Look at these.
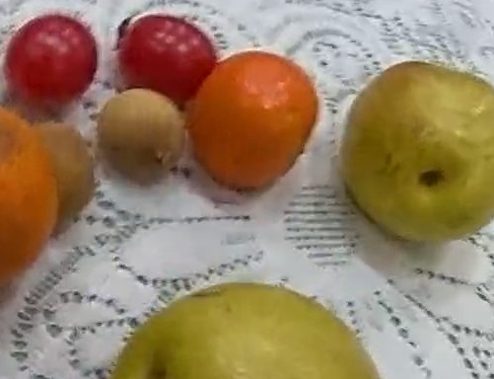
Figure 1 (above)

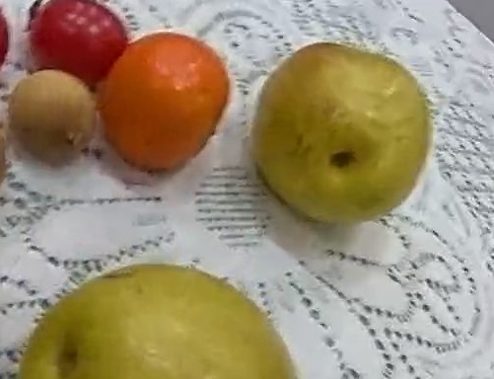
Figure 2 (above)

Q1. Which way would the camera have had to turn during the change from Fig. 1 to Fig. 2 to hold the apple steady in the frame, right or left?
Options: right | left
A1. left

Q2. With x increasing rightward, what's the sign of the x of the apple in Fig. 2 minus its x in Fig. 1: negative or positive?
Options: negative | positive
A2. negative

